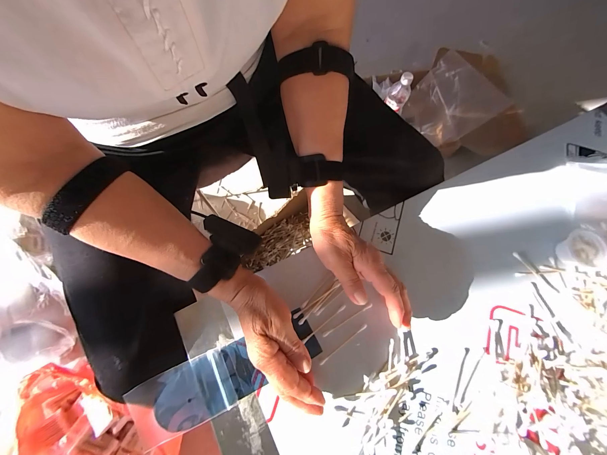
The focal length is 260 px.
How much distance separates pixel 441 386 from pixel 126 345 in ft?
1.194

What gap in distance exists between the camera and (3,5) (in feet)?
0.387

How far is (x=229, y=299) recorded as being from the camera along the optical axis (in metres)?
0.274

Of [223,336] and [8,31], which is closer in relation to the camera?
[8,31]

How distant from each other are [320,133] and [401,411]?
0.330 meters

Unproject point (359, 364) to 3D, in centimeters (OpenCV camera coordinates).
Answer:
(6.8, 16.6, 31.7)

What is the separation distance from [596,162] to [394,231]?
329 mm

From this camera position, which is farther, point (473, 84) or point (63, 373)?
point (473, 84)

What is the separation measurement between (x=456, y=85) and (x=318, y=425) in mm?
1026

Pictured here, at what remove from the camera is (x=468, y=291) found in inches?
13.43

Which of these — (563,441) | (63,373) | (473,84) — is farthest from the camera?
(473,84)

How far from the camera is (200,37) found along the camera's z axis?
17.2cm

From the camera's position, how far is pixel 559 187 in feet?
1.256

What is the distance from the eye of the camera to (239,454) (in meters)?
0.288

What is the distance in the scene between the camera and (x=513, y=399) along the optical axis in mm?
296

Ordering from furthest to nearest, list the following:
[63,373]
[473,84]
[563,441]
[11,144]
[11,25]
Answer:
[473,84] > [63,373] > [563,441] > [11,144] > [11,25]

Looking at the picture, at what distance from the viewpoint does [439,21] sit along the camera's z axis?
1.279m

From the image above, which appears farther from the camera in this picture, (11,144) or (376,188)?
(376,188)

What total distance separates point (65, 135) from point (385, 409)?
1.338 feet

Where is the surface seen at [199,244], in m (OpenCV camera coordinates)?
(-0.105, 0.017, 0.264)

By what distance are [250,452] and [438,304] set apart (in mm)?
281

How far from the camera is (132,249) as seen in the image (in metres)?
0.236

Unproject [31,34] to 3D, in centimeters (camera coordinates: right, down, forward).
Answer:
(-13.4, -9.5, 12.9)
